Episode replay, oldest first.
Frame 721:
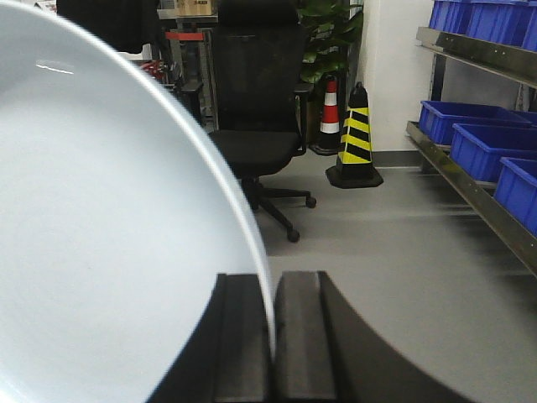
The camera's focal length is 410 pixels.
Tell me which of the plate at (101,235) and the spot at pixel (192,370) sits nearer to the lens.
The nearer one is the spot at pixel (192,370).
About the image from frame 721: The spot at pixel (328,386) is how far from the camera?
Close to 7.5 centimetres.
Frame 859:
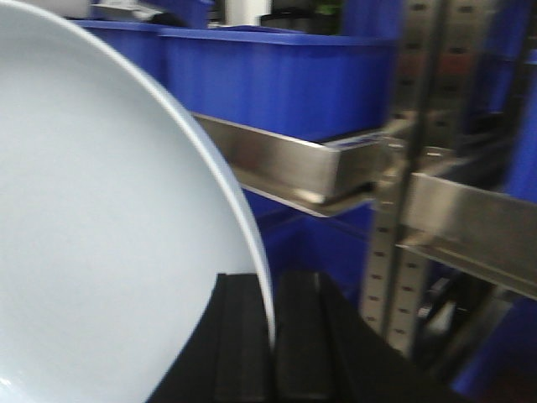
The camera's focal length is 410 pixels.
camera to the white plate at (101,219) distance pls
Looks like 14.1 centimetres.
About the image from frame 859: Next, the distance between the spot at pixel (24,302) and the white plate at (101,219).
Somewhere around 4.8 centimetres.
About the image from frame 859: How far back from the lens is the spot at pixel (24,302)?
About 15.4 centimetres.
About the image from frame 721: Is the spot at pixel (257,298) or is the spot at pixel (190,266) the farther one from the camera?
Looks like the spot at pixel (190,266).
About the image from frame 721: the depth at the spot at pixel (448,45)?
The spot at pixel (448,45) sits about 196.3 centimetres away.
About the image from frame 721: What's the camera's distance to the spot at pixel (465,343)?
Looks like 142.5 centimetres.
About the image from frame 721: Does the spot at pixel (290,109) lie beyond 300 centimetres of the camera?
Nope.
